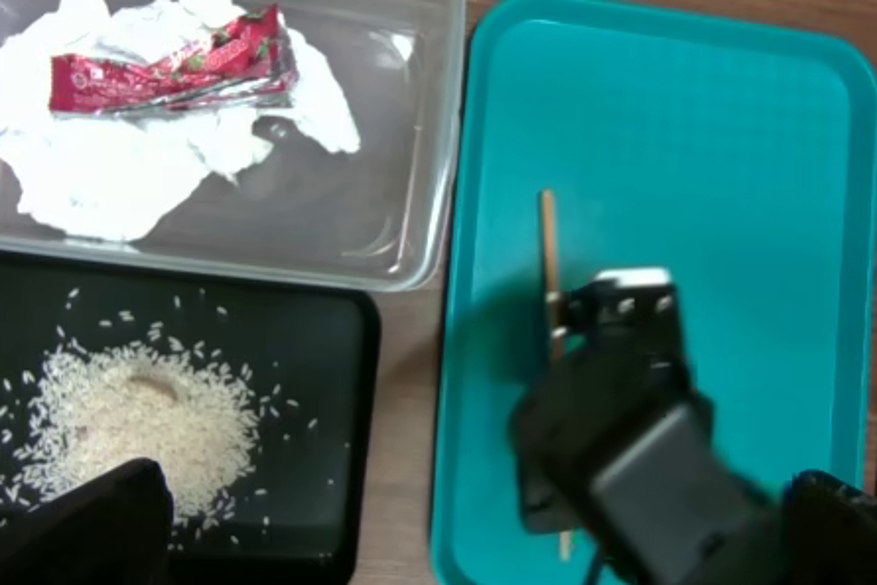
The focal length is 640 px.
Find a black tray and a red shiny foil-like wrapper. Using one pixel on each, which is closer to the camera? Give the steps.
Black tray: pixel (294, 329), depth: about 40.7 cm
Red shiny foil-like wrapper: pixel (229, 69), depth: about 36.2 cm
Depths: 36.2 < 40.7
Answer: red shiny foil-like wrapper
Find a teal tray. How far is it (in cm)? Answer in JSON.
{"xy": [688, 121], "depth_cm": 45.5}
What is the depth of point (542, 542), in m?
0.428
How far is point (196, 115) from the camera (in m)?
0.371
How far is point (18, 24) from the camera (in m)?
0.384
